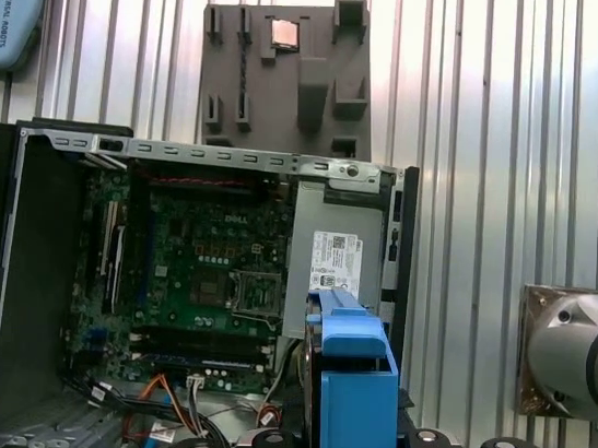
Input: What is the distance between the camera and the blue-framed disk at (355, 402)?
[A] 0.179 meters [B] 0.294 meters [C] 0.485 meters [D] 0.109 meters
Output: D
Input: Identify whichever of the surface at (143, 75) and the surface at (313, 230) lies farther from the camera.
[A] the surface at (143, 75) [B] the surface at (313, 230)
Output: A
Input: How far does the camera sit from the surface at (571, 105)?
[A] 0.230 meters [B] 0.357 meters [C] 0.855 meters [D] 0.552 meters
Output: D
Input: Where along the depth axis is the surface at (100, 378), counting from the camera?
[A] 0.339 meters [B] 0.496 meters
Output: B
